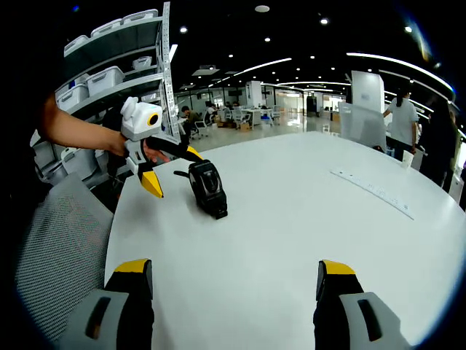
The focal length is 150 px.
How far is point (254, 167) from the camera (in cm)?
43.9
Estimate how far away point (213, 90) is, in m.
5.13
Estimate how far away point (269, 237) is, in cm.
21.5
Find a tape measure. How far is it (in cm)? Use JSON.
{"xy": [207, 187], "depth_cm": 25.8}
